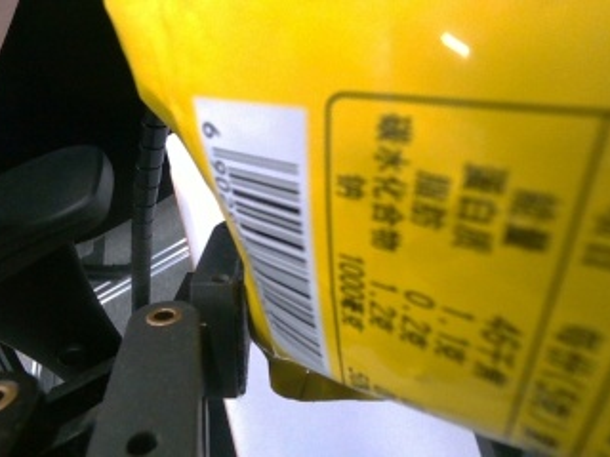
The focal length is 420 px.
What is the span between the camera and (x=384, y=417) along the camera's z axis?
0.565 feet

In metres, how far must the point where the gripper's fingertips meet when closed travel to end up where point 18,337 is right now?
0.28

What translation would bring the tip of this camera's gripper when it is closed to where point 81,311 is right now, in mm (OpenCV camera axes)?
(-173, 56, 192)

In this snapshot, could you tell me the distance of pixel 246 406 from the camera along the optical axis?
0.634ft

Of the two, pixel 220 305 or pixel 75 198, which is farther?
pixel 75 198

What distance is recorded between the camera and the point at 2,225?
0.23 m

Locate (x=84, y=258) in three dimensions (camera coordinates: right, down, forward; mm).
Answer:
(-765, 103, 1403)

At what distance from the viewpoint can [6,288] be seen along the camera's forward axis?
25.8 cm

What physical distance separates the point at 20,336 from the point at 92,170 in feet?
0.44

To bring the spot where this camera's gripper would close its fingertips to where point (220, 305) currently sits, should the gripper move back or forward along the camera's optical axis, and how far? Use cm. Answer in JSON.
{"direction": "back", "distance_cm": 2.7}

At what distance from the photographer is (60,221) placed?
0.23m

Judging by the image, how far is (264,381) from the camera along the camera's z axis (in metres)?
0.20

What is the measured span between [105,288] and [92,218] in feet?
3.93

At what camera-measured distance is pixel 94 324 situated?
0.32 m

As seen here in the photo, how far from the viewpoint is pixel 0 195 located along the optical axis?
0.827 feet

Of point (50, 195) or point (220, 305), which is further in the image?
point (50, 195)

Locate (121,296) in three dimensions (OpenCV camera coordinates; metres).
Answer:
(-0.567, 0.209, 1.251)

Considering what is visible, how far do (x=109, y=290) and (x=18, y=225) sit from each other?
1.17 m

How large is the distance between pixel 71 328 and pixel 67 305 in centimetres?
2.4

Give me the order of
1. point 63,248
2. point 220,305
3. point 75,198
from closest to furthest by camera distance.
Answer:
1. point 220,305
2. point 75,198
3. point 63,248

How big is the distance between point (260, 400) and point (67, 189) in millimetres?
168

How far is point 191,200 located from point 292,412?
0.17m

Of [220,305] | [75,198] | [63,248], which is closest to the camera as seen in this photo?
[220,305]

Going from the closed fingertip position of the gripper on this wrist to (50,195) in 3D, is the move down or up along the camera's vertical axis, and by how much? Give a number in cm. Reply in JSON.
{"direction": "up", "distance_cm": 2.6}

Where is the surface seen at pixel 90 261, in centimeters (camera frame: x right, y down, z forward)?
(-72.6, 11.3, 136.9)

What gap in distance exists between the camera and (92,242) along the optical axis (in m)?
1.46
